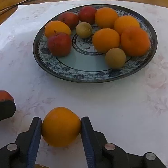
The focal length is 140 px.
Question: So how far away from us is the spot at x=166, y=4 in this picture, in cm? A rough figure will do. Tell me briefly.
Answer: The camera is separated from the spot at x=166, y=4 by 26cm.

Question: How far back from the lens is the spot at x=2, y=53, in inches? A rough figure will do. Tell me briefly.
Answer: Along the camera's viewing axis, the spot at x=2, y=53 is 9in out.

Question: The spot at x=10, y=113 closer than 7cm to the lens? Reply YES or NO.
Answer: NO

